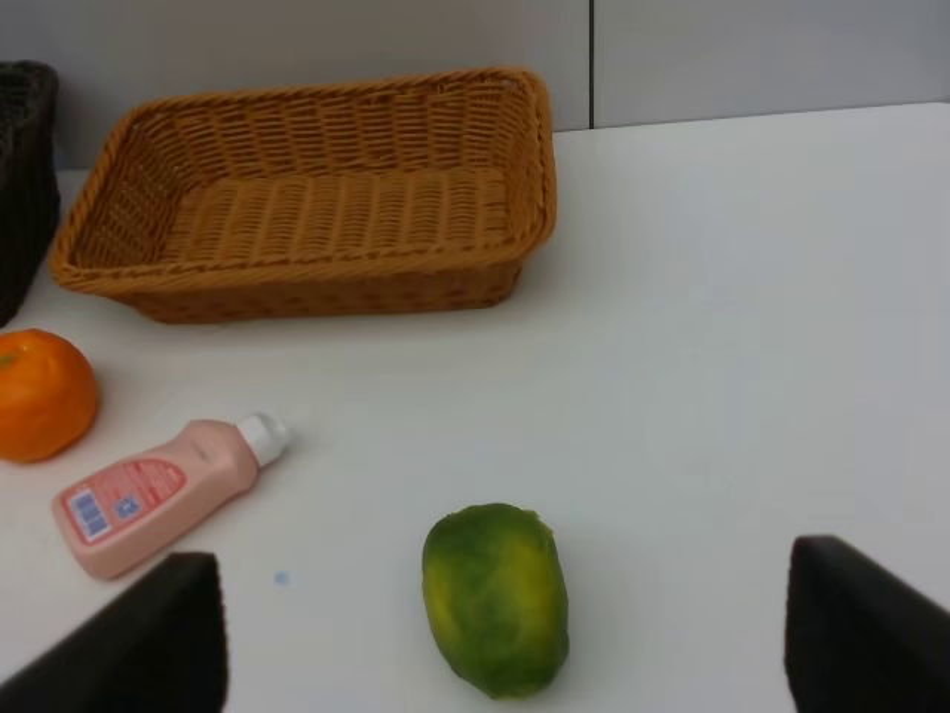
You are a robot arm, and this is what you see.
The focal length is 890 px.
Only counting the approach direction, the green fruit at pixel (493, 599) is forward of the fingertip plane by 194 mm.
